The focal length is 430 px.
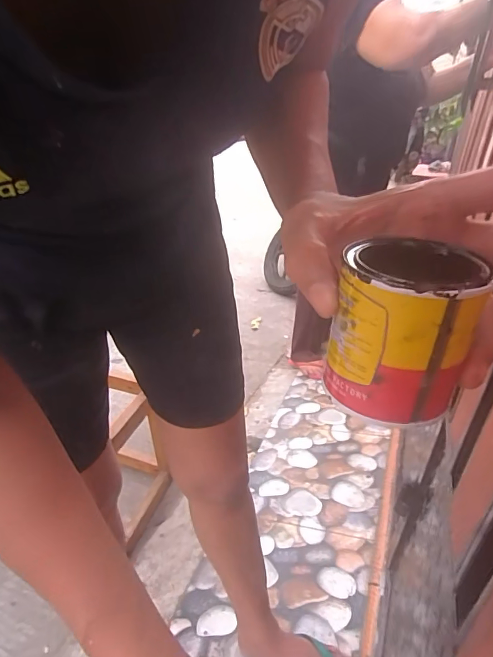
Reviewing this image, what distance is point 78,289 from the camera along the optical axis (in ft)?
1.50

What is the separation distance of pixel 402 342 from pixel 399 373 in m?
0.01

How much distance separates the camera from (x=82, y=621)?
213 millimetres

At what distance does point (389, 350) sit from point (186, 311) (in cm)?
38.3

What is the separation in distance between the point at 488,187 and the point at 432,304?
0.07 metres

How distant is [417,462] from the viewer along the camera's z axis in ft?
3.53

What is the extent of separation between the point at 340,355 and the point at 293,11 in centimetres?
16.4

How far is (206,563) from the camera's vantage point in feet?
3.22

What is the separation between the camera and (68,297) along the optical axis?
45.7 cm

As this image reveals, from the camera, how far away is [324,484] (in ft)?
3.86

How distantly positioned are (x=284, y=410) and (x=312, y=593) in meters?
0.71

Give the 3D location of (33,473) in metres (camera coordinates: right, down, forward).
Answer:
(-0.129, 0.090, 0.252)

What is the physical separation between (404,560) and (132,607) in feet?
2.26

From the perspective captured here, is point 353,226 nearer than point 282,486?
Yes

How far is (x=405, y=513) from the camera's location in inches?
30.52

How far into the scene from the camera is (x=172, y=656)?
21.3cm

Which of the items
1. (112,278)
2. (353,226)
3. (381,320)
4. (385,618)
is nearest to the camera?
(381,320)

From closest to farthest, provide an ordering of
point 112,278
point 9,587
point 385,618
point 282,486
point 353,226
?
point 353,226, point 112,278, point 385,618, point 9,587, point 282,486

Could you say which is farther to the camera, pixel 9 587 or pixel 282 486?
pixel 282 486

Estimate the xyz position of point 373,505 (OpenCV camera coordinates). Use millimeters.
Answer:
(330, 471, 1087)

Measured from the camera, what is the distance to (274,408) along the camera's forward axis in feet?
5.05

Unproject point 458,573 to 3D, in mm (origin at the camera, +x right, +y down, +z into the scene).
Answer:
(200, 235, 389)
